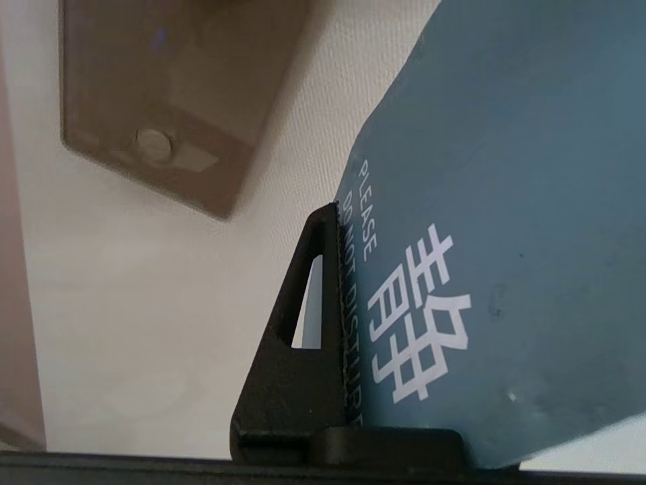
Between the point at (214, 205) and the point at (280, 239), what's the distance? Give it in cm. Number only.
=> 3.6
Between the point at (72, 426) and the point at (145, 393), what's the distance? Give it in cm. Number only.
=> 16.3
Between the point at (298, 188) and the point at (185, 236), what's the distance? Give it in cm. Number only.
=> 7.6
Report the depth difference of the point at (72, 426) with respect to the point at (185, 236). Give it in cm. Number only.
=> 22.1
Which has the larger depth value, the point at (145, 393) or the point at (298, 188)?
=> point at (145, 393)
How far back from the lens is the point at (221, 205)? Give it in cm. Number only.
=> 20.9
How much distance separates the camera from the point at (214, 205)? Give it in cm. Number only.
=> 21.1
Depth reading at the point at (280, 239)? Give it in cm. Number only.
=> 21.4
